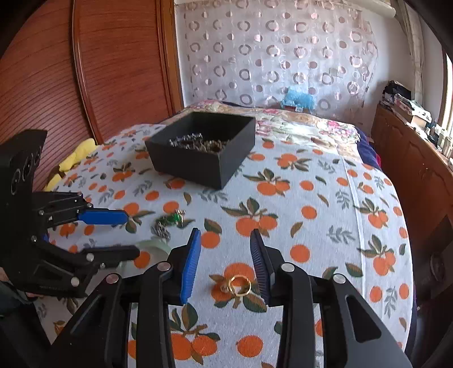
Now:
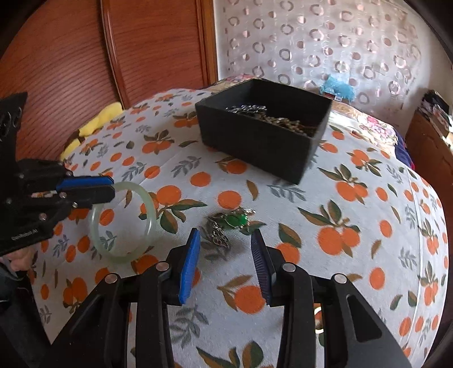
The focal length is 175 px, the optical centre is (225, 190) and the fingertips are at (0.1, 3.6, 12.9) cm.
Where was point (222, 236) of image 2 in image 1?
[165, 231]
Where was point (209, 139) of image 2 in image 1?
[157, 166]
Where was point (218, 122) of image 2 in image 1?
[160, 153]
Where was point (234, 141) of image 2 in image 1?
[173, 165]
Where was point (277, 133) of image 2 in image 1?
[198, 155]
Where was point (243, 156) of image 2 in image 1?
[181, 175]
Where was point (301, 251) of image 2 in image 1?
[221, 236]
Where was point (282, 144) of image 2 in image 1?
[201, 162]
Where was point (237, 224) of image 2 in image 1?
[174, 222]
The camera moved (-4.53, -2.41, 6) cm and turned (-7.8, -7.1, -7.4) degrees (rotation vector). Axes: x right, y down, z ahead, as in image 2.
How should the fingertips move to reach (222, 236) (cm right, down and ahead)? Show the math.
Same point in image 1: (165, 231)
Lens distortion: small
With the camera's turn undone = (165, 231) rotated by (7.8, 7.1, 7.4) degrees = (186, 199)
Disparity in y = 199 - 236 = -37 px
Pixels from centre = 199 - 190 = 9 px
Depth = (focal length * move down - pixels from centre * move ahead) / disparity = (175 * (-2.41) - 9 * 6) / (-37) = (-421.75 - 54) / (-37) = -475.75 / (-37) = 12.9 cm
Right of the camera = (x - centre x) * depth / focal length = (222 - 225) * 12.9 / 175 = -0.2 cm
Down from the camera = (y - centre y) * depth / focal length = (236 - 190) * 12.9 / 175 = 3.4 cm
Offset = (right, down, depth) - fingertips = (-0.2, 3.4, 12.9) - (0.1, 3.6, 12.9) = (-0.3, -0.2, 0.0) cm
Between the fingers? yes
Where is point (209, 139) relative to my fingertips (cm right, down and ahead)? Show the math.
Same point in image 1: (157, 166)
Lens distortion: too large to triangulate
Depth ≈ 19.5 cm
Right of the camera ≈ -1.9 cm
Down from the camera ≈ -6.0 cm
Offset = (right, down, depth) - fingertips = (-1.9, -6.0, 19.5) - (0.1, 3.6, 12.9) = (-2.0, -9.6, 6.6) cm
Between the fingers? no
